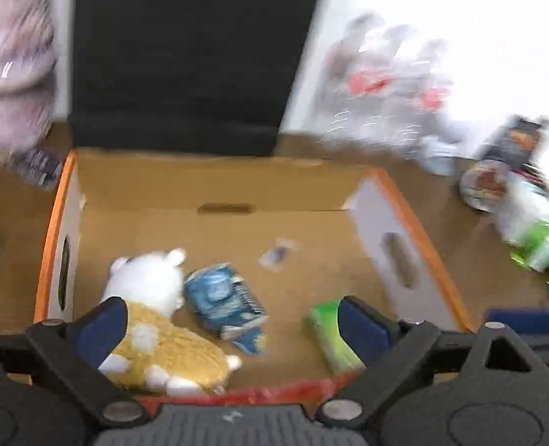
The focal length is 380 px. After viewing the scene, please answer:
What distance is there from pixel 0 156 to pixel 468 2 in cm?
70.4

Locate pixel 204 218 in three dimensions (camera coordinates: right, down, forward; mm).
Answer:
(-74, -5, 395)

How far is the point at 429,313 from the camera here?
0.329m

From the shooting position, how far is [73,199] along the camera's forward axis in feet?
1.017

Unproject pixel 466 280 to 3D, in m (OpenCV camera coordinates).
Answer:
(0.251, 0.075, 0.440)

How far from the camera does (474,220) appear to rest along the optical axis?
548mm

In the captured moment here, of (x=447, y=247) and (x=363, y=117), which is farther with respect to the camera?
(x=363, y=117)

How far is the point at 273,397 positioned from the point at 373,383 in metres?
0.187

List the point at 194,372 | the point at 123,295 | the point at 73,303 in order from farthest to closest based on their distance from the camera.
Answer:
the point at 73,303
the point at 123,295
the point at 194,372

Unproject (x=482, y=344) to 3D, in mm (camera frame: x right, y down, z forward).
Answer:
(54, 31, 82)

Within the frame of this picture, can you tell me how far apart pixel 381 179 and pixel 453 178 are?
0.981ft

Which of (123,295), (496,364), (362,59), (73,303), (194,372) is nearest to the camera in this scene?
(496,364)

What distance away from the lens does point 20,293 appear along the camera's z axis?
0.271 m

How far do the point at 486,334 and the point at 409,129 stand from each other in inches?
22.73

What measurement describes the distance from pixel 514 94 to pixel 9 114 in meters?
0.834

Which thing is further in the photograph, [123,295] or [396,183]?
[396,183]

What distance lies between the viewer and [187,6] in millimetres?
318

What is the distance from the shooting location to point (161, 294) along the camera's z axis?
266 mm

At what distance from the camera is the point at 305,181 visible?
0.412 metres

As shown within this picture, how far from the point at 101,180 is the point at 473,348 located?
0.344 m

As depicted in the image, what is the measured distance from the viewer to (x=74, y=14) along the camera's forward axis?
0.290 metres

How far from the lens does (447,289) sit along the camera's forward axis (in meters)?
0.313

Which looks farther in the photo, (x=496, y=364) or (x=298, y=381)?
(x=298, y=381)
